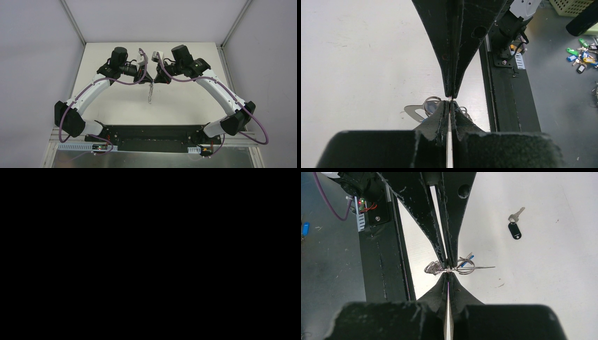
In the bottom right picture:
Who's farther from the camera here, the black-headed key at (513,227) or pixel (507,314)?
the black-headed key at (513,227)

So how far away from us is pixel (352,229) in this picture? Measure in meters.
approx. 0.486 m

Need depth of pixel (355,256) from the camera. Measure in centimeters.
approx. 47.3 cm

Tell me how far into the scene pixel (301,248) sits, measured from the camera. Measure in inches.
approx. 20.4 in

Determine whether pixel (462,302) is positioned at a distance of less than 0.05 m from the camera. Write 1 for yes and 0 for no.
0

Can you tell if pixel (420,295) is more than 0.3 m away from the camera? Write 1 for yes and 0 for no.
1

